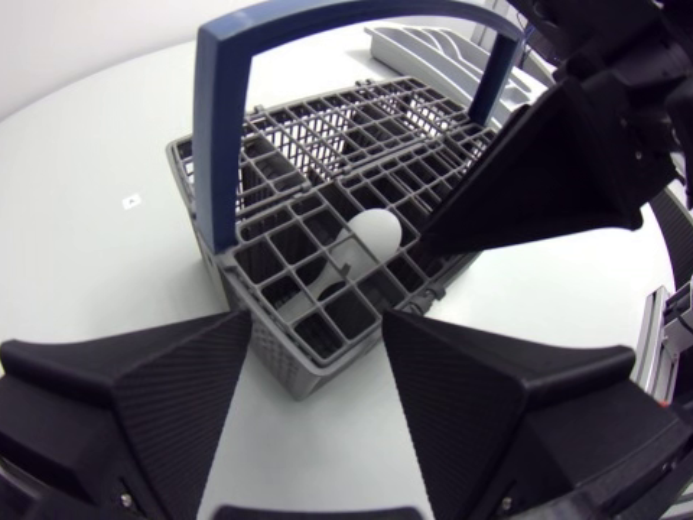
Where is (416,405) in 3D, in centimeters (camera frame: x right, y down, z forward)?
(2.0, 4.1, 8.5)

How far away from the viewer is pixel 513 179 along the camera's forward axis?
0.319 ft

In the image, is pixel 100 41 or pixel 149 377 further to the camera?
pixel 100 41

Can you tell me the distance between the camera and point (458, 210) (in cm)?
11.3

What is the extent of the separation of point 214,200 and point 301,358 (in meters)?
0.066

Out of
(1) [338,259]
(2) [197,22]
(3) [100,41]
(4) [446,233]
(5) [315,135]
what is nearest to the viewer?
(4) [446,233]

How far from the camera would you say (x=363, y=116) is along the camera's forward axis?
204mm

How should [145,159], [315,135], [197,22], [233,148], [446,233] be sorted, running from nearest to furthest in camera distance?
[233,148] → [446,233] → [315,135] → [145,159] → [197,22]

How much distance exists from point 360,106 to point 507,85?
481 millimetres

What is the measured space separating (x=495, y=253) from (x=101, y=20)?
27.10 inches

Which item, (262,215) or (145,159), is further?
(145,159)

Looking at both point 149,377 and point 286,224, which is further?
point 286,224

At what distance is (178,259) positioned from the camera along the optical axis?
0.813ft

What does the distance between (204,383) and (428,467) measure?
63 mm

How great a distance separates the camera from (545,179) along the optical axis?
0.092m

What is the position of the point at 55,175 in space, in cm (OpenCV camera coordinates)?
(-33.6, -9.2, 25.9)

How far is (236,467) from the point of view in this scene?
6.99 inches

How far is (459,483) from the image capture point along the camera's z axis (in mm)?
58

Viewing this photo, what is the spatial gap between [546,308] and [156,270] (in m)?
0.376

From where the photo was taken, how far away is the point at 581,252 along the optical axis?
0.361 metres

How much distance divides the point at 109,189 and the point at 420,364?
33.5cm

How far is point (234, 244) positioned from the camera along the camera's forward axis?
5.03 inches

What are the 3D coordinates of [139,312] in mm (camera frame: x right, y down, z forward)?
(-160, 44, 216)
